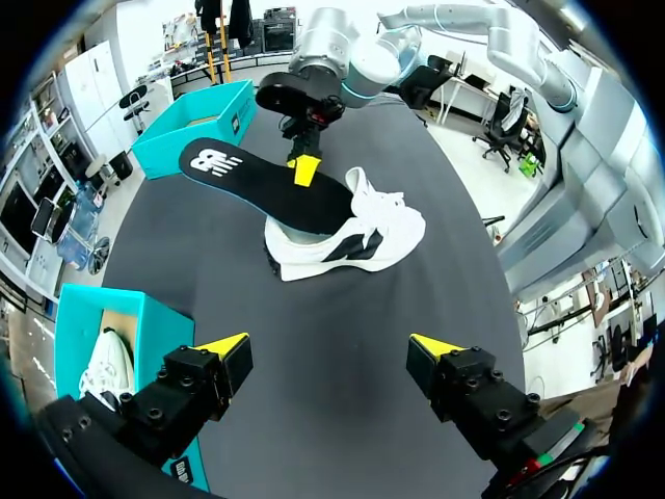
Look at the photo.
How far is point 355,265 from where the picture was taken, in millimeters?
The camera is 379 mm from point 355,265.
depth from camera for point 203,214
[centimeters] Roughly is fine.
Around 42 cm.
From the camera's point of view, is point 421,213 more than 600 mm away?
nope
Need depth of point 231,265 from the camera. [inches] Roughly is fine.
14 in, roughly.
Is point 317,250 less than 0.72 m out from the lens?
yep
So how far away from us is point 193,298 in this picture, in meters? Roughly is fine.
0.33 m from the camera.
